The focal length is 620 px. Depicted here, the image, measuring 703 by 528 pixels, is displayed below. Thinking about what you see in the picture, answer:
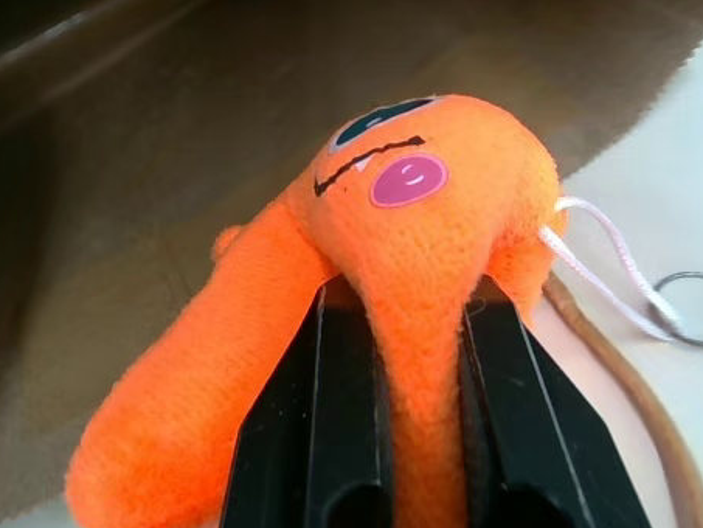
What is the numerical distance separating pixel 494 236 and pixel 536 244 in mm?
19

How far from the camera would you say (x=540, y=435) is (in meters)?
0.062

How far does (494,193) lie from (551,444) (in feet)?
0.125

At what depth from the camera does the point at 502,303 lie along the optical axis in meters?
0.078

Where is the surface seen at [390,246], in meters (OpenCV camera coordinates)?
(0.005, -0.002, 0.080)

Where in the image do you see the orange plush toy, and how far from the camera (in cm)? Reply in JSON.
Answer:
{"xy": [412, 207], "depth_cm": 8.2}

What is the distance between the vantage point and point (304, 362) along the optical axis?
2.88 inches

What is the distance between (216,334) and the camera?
0.344 feet

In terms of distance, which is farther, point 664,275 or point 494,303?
point 664,275

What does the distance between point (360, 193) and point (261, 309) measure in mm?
28

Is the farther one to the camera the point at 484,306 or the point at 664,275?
the point at 664,275

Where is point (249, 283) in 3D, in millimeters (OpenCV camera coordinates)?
(-18, 3, 110)

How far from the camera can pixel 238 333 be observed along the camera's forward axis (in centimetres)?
10.3

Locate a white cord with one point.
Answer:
(621, 244)

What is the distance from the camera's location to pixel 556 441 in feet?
0.203

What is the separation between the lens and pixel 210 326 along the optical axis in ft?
0.355

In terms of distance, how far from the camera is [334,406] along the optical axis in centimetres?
6.4

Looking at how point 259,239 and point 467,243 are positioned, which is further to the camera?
point 259,239
